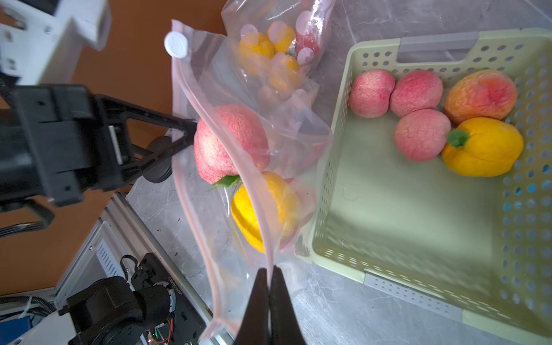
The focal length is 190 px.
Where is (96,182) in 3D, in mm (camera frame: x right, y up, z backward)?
(-126, -10, -140)

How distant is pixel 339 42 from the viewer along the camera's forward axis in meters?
0.40

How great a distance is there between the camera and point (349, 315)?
10.60 inches

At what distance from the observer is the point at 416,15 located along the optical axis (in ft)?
1.16

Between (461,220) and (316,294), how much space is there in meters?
0.22

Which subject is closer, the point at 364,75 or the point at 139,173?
the point at 139,173

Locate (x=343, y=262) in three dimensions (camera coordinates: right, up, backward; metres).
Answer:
(0.086, -0.102, -0.225)

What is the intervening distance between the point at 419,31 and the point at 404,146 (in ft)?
0.76

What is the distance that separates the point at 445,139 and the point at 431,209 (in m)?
0.09

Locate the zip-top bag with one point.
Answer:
(286,149)

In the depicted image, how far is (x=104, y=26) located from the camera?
152 mm

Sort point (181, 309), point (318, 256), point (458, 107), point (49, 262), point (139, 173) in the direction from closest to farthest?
point (139, 173) → point (318, 256) → point (458, 107) → point (181, 309) → point (49, 262)

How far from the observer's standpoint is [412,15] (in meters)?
0.35

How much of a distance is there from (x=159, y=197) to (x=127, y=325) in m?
0.25

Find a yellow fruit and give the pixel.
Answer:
(283, 205)

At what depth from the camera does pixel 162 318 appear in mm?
340

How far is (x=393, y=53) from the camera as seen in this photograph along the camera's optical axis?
0.28 meters

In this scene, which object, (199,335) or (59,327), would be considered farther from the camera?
(199,335)

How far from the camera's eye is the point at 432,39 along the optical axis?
250mm

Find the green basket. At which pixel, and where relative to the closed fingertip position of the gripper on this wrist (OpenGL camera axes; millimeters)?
[322, 215], offset (72, -10, -173)
